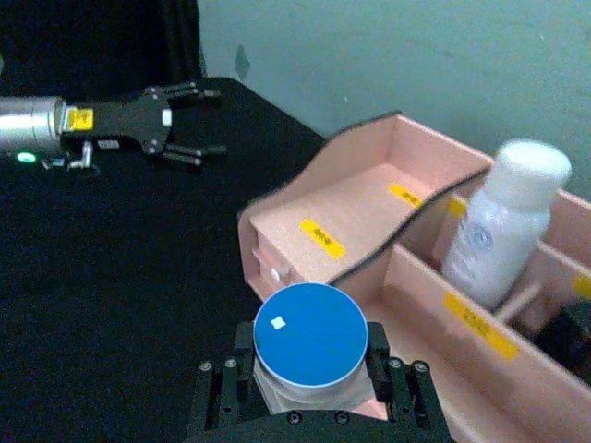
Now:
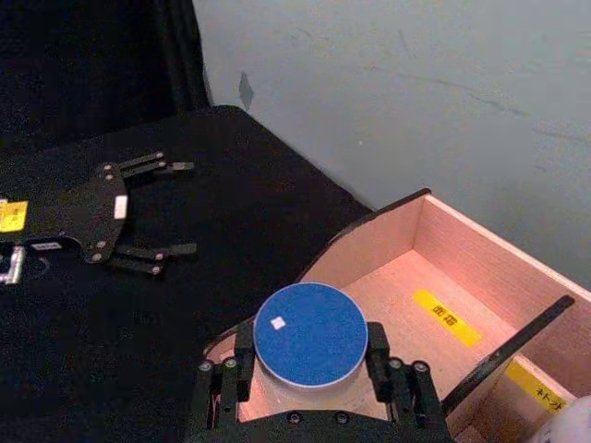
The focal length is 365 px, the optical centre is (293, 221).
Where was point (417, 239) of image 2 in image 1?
[391, 152]
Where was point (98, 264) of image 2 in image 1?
[152, 156]
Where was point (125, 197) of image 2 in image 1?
[169, 111]
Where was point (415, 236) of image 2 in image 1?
[389, 150]
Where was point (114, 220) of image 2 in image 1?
[162, 126]
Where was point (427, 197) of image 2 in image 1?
[399, 117]
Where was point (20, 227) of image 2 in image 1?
[90, 127]
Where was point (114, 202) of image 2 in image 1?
[161, 114]
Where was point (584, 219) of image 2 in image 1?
[508, 134]
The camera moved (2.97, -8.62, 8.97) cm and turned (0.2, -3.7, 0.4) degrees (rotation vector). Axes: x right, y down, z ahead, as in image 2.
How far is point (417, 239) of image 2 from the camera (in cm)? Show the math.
Match in image 1: (391, 152)
Lens distortion: small
With the camera's turn undone = (391, 152) rotated by (-0.2, 3.7, -0.4) degrees = (416, 151)
Shift in y = 151 - 239 = -88 px
Pixels from centre = 151 - 221 = -70 px
Depth = (focal length * move down - pixels from centre * move ahead) / shift = (365 * (-8.62) - (-70) * 8.97) / (-88) = (-3146.3 - (-627.9)) / (-88) = -2518.4 / (-88) = 28.6 cm
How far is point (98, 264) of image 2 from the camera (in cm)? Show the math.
Match in image 1: (152, 156)
Lens distortion: small
With the camera's turn undone = (152, 156) rotated by (-0.2, 3.7, -0.4) degrees = (178, 160)
Shift in y = 160 - 264 = -104 px
Pixels from centre = 160 - 221 = -61 px
Depth = (focal length * move down - pixels from centre * move ahead) / shift = (365 * (-8.62) - (-61) * 8.97) / (-104) = (-3146.3 - (-547.17)) / (-104) = -2599.13 / (-104) = 25.0 cm
